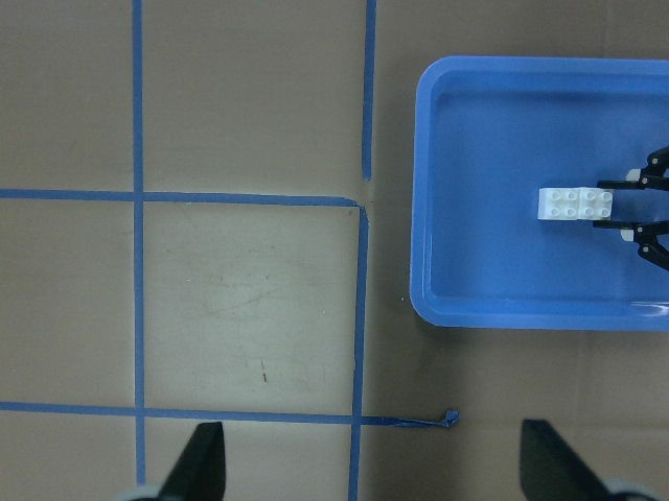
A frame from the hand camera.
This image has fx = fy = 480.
[request] distance from camera to the blue tray (centimeters)? Leave out the unit.
[reply] 49.8
[request] Width across the white block seen at [560, 204], please. Measure in centimeters. Leave out the unit.
[reply] 3.1
[request] How far does the camera sit from the white block seen at [560, 204] (centimeters)? Leave out the unit.
[reply] 48.6
